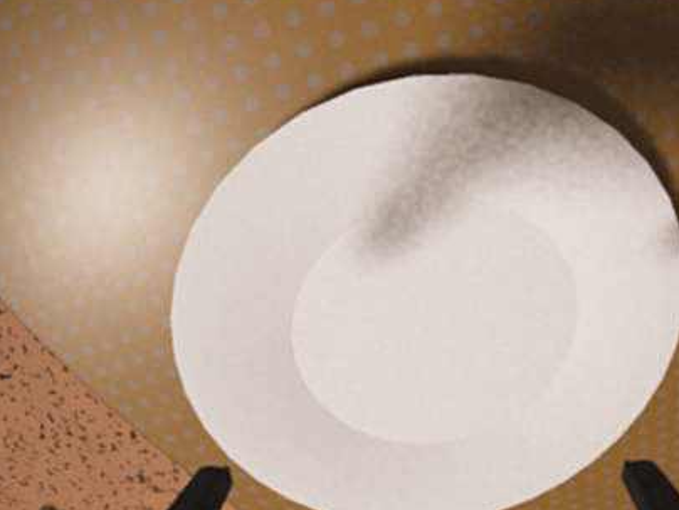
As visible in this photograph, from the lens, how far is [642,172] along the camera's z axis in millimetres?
160

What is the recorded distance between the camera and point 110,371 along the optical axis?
0.216 m

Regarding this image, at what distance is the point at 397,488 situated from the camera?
0.228 m

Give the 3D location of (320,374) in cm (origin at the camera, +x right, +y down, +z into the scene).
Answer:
(-0.8, 4.7, 21.0)

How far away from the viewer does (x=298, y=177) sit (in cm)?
16.7

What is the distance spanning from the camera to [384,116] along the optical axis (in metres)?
0.157

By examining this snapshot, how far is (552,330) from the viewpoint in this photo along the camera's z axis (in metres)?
0.202

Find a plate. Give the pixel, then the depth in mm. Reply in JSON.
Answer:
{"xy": [429, 300], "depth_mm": 196}

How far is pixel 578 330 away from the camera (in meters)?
0.201

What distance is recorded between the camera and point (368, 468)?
0.225m
